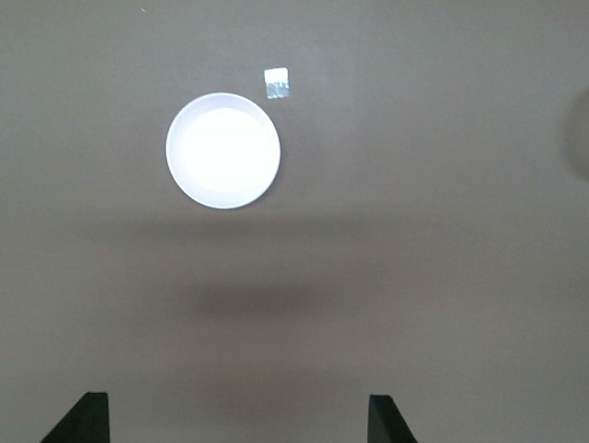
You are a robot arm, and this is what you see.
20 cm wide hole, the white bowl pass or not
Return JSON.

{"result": true}

